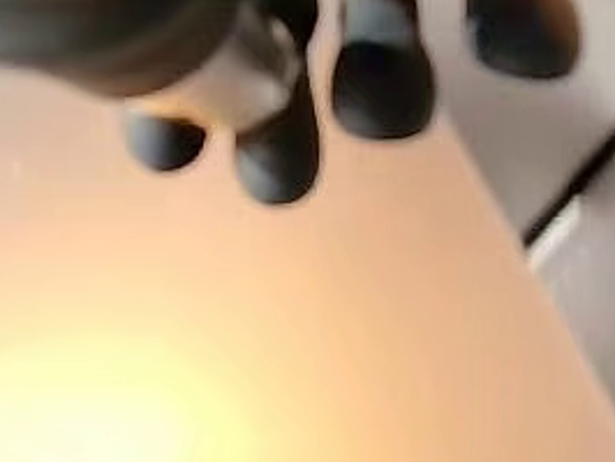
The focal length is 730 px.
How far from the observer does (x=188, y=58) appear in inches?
3.26

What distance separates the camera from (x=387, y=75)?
132 mm

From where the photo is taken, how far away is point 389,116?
0.442ft

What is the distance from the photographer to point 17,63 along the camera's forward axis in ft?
0.24

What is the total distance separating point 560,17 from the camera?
0.14 metres

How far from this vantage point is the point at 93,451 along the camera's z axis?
0.22m

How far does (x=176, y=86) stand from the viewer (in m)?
0.09

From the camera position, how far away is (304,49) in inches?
5.39

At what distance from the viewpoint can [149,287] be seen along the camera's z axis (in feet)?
0.82
